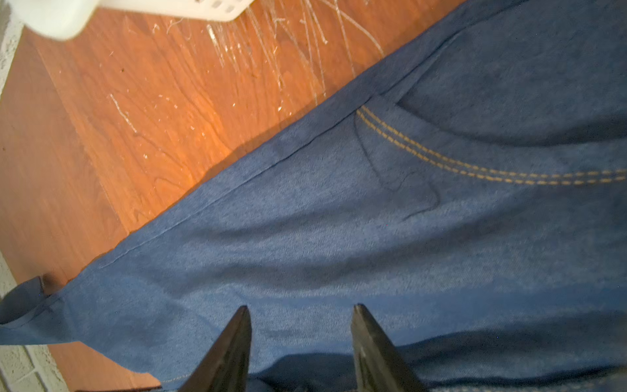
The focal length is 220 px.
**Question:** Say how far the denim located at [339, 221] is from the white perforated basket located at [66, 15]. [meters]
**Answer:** Looks like 0.161 meters.

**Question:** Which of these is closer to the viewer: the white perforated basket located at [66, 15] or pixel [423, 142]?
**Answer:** Looks like the white perforated basket located at [66, 15].

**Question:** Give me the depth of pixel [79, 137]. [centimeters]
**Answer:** Close to 25.8 centimeters.

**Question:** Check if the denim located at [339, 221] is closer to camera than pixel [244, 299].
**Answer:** Yes

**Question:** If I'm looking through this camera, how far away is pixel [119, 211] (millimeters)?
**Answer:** 265 millimeters from the camera.

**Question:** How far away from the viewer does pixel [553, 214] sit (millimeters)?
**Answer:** It's about 118 millimeters away.

